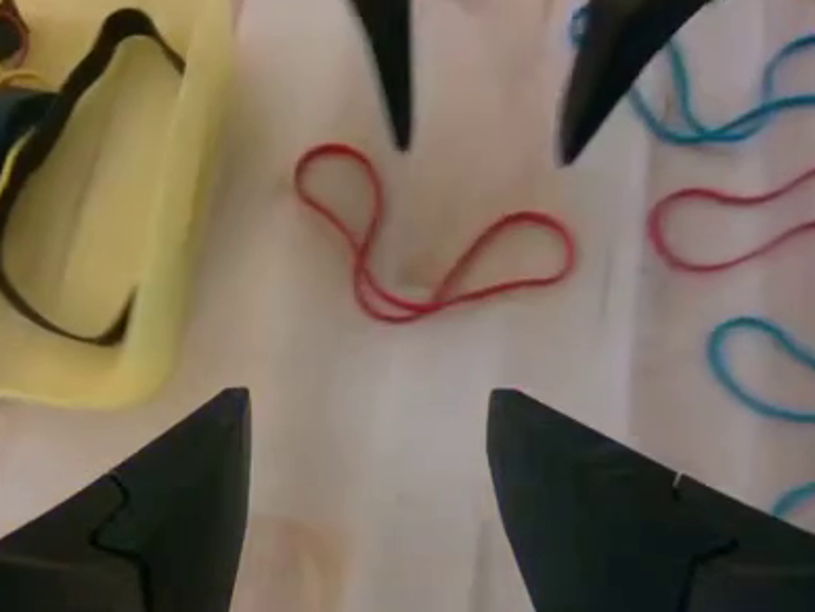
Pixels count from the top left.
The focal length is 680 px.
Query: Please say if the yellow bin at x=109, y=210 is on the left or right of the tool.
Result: Left
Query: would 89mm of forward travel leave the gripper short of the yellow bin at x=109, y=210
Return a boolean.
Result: True
